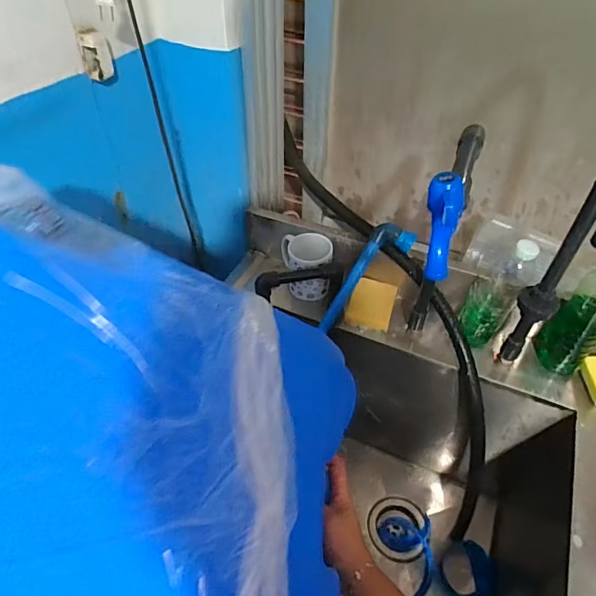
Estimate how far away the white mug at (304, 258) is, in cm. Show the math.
Edge pixels: (308, 232), (308, 301)
Physical span ≈ 12.7 cm
Span in pixels = 301 - 232 = 69 px
Focal length ≈ 450 px
Depth = focal length × physical span / span in pixels = 450 × 12.7 / 69 = 82.8 cm
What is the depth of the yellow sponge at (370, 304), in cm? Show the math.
Edge pixels: (376, 280), (364, 329)
Physical span ≈ 8.8 cm
Span in pixels = √((376 - 364)² + (329 - 280)²) = 50 px
Depth = focal length × physical span / span in pixels = 450 × 8.8 / 50 = 79.2 cm
